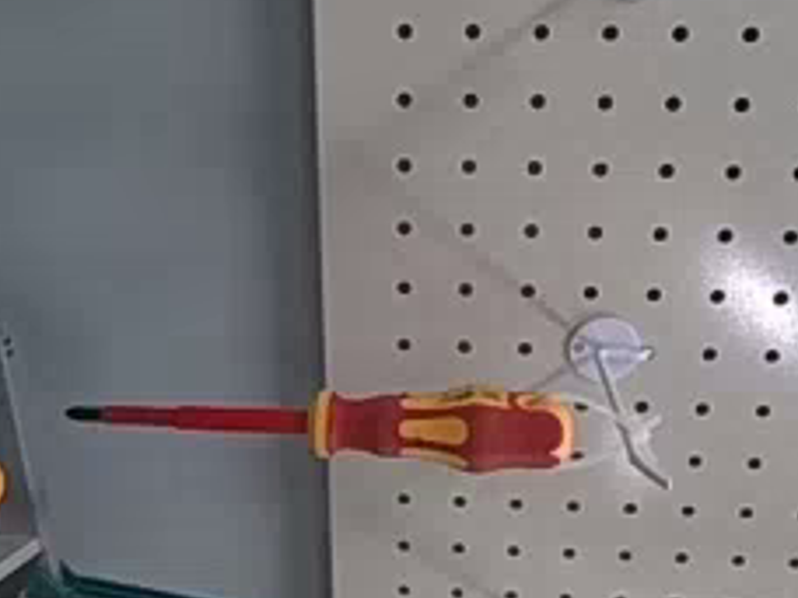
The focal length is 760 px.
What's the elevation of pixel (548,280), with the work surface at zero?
It's 3.0cm up.
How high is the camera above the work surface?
It's 36.6cm up.
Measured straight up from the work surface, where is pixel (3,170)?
Its height is 0.0cm.
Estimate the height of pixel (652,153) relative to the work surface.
Its height is 3.0cm.
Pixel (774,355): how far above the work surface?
It's 3.0cm up.
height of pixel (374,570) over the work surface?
It's 3.0cm up.
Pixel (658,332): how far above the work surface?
It's 3.0cm up.
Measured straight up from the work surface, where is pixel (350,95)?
It's 2.9cm up.
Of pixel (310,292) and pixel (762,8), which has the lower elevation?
Pixel (310,292) is lower.
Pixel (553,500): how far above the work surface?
It's 3.0cm up.
